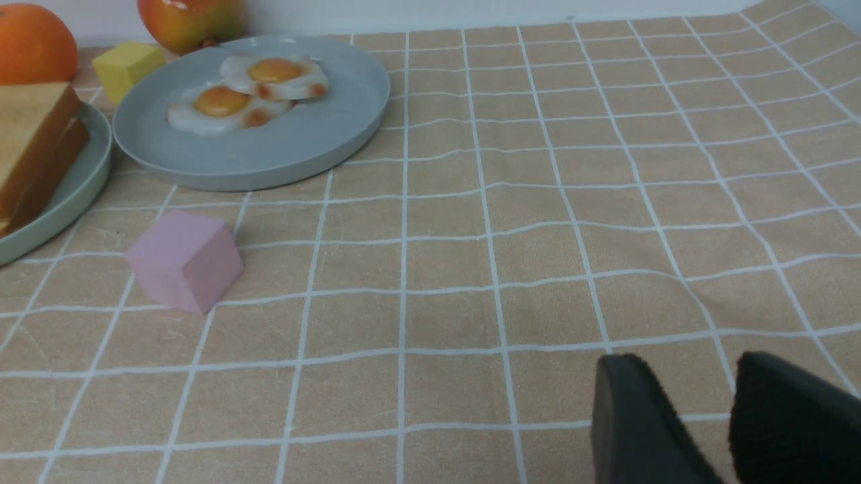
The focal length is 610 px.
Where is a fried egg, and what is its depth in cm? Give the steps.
Position in the image: (276, 78)
Opposite edges: (220, 74), (328, 79)
Apparent size = √((328 - 220)² + (79 - 74)²) = 108 px
Real size ≈ 8.0 cm
Depth = focal length × real size / apparent size = 610 × 8.0 / 108 = 45.2 cm
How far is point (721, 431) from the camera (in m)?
0.250
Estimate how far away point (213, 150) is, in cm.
40.6
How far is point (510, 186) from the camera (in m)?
0.370
